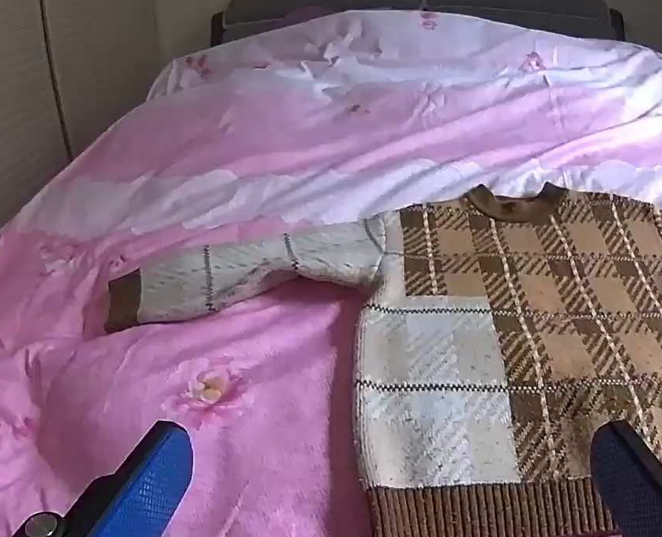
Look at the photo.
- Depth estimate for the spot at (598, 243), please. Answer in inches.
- about 19.8 inches
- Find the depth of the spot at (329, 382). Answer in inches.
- about 15.1 inches
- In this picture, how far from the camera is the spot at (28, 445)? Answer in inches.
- about 15.9 inches
